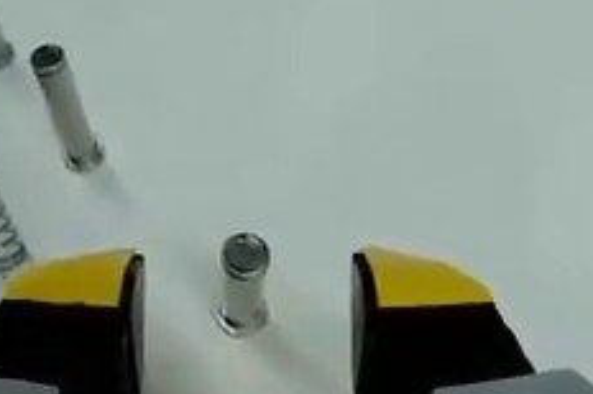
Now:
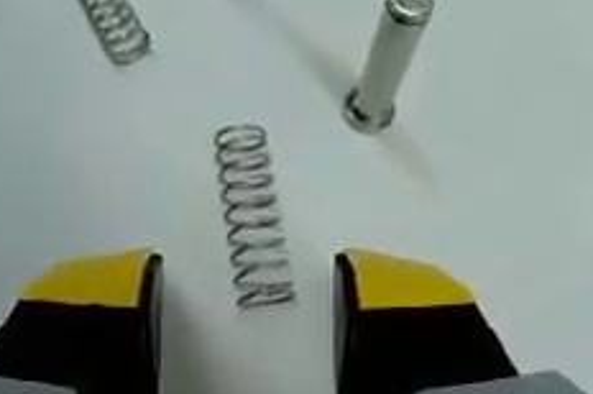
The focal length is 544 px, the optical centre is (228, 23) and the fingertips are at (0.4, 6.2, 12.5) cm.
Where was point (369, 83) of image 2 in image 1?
[231, 303]
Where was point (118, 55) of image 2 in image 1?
out of view
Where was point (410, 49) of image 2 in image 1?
[259, 286]
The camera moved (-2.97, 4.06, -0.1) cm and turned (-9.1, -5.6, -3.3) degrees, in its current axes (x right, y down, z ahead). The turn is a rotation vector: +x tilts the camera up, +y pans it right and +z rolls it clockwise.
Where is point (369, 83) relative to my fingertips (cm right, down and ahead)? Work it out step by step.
Same point in image 1: (231, 303)
Lens distortion: too large to triangulate
Depth by eye ≈ 15.3 cm
Right of the camera = (x - centre x) * depth / focal length = (369 - 228) * 15.3 / 544 = 4.0 cm
Down from the camera = (y - centre y) * depth / focal length = (83 - 23) * 15.3 / 544 = 1.7 cm
From the fingertips = (right, down, depth) - fingertips = (4.0, 1.7, 15.3) - (0.4, 6.2, 12.5) = (3.6, -4.5, 2.8) cm
If I closed now, would that point be between the fingertips? no
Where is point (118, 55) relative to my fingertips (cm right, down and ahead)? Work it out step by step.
Same point in image 1: out of view, so can't triangulate
Depth by eye ≈ 18.2 cm
Right of the camera = (x - centre x) * depth / focal length = (118 - 228) * 18.2 / 544 = -3.7 cm
Down from the camera = (y - centre y) * depth / focal length = (55 - 23) * 18.2 / 544 = 1.1 cm
From the fingertips = (right, down, depth) - fingertips = (-3.7, 1.1, 18.2) - (0.4, 6.2, 12.5) = (-4.1, -5.1, 5.7) cm
If I closed now, would that point be between the fingertips? no
